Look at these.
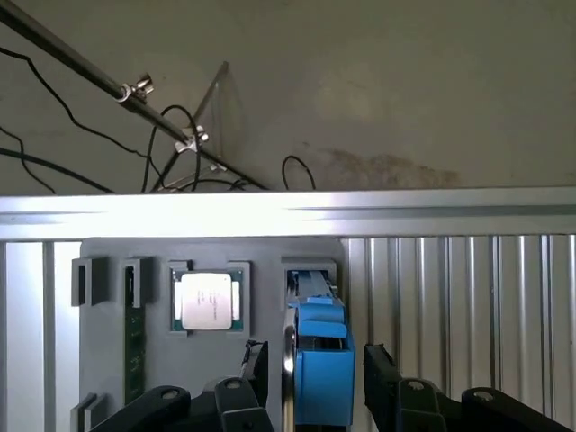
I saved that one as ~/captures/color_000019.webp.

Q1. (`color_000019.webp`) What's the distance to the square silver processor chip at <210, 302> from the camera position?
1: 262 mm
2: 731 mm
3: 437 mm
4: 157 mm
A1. 1

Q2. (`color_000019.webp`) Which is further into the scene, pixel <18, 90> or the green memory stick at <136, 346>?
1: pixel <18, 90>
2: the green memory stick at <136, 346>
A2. 1

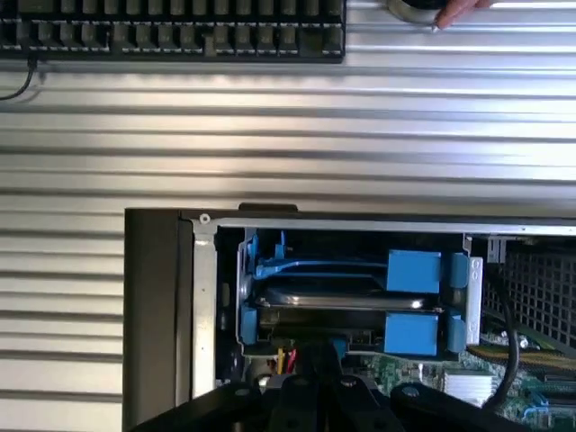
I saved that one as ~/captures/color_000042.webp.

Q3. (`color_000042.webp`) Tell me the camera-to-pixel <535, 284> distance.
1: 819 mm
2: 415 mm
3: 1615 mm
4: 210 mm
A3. 4

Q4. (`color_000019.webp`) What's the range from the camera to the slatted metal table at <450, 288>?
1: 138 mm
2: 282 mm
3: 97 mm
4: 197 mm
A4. 2

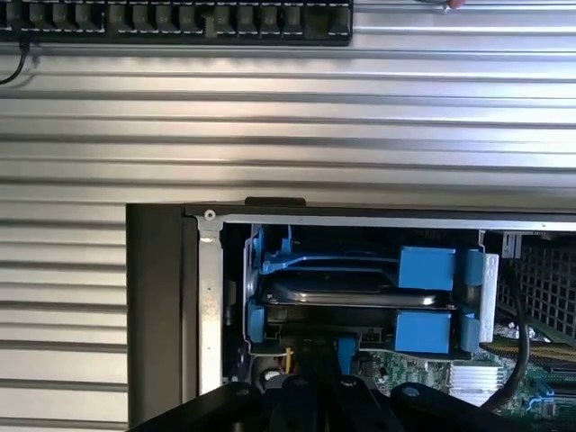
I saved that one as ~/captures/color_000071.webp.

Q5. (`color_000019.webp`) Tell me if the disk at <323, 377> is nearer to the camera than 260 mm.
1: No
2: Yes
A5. 2

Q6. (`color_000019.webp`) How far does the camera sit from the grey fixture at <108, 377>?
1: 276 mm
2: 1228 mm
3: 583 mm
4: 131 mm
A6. 1

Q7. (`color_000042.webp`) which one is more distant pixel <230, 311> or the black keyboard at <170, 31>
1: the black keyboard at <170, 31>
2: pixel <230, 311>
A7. 1

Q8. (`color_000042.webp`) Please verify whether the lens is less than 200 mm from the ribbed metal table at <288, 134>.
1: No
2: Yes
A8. 1

